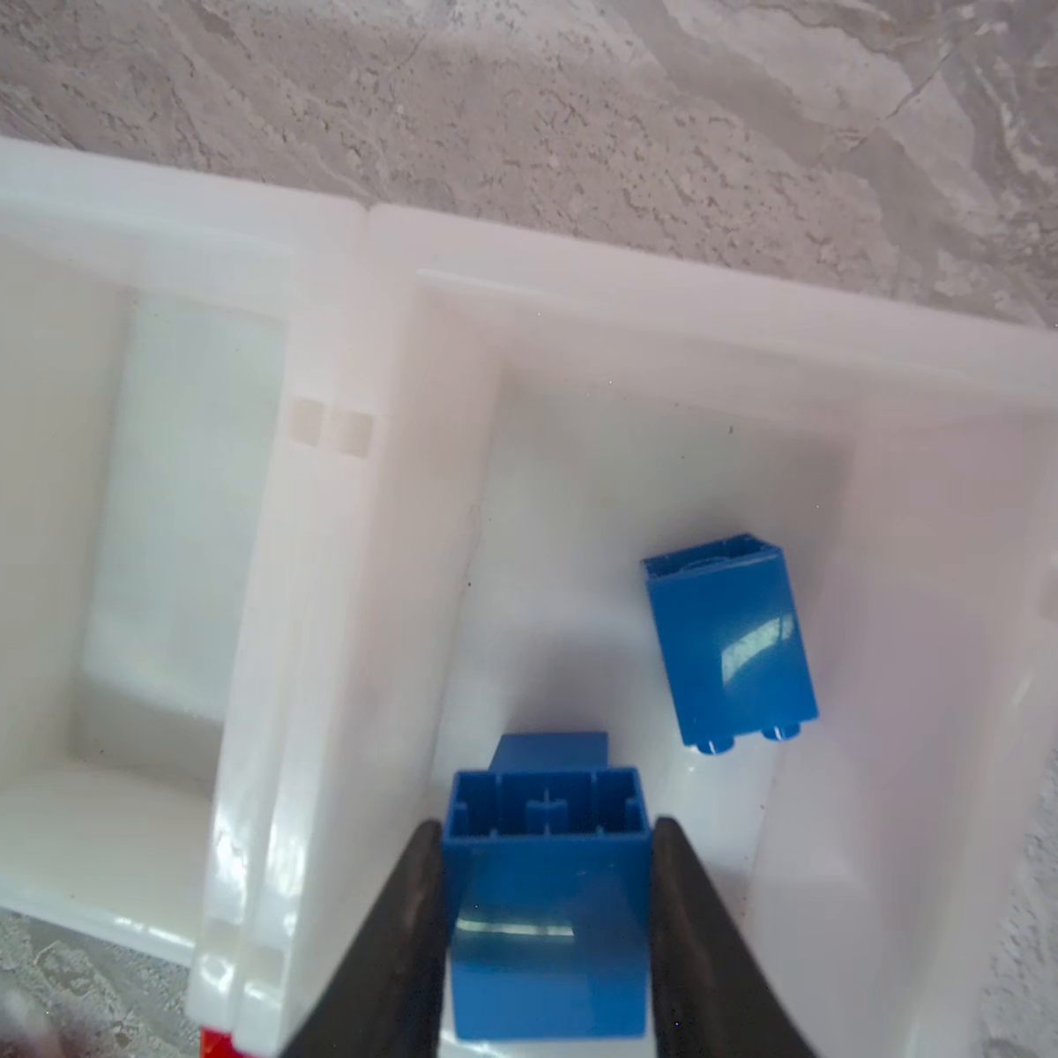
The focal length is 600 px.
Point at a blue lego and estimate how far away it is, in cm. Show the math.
Location: (722, 604)
Edges: (663, 659), (798, 629)
Size in the image = sqrt((798 - 663)^2 + (659 - 629)^2) = 138 px
Actual size ≈ 3.1 cm
Distance from the camera = focal length * actual size / size in the image = 600 * 3.1 / 138 = 13.5 cm
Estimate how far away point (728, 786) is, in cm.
17.2
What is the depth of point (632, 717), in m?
0.173
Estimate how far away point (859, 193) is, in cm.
16.1
